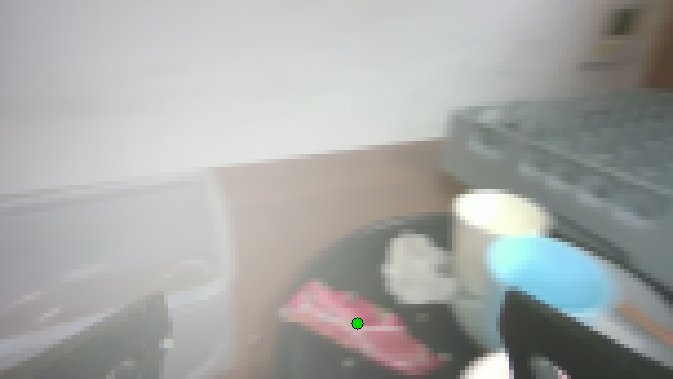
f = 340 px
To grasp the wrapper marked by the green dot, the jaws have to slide right.
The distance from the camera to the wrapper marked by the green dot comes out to 291 mm.
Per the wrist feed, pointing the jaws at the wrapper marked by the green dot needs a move down.
